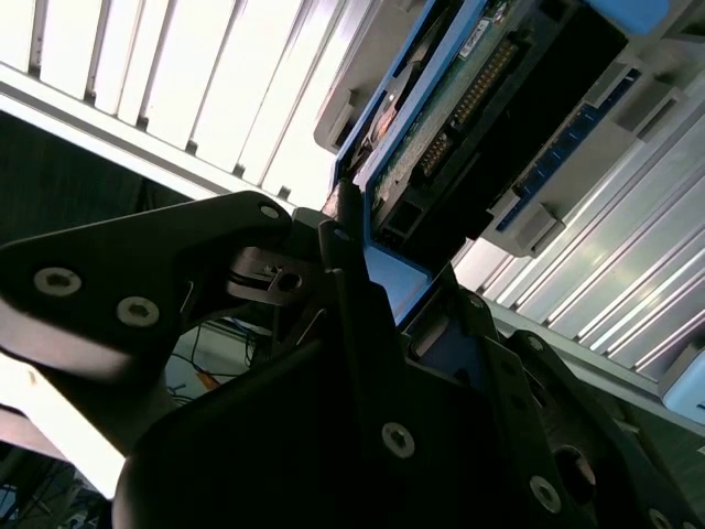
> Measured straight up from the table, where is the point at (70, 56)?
about 0.0 inches
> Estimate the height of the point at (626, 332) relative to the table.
about 0.0 inches
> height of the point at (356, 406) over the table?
about 11.1 inches
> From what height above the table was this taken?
about 12.9 inches
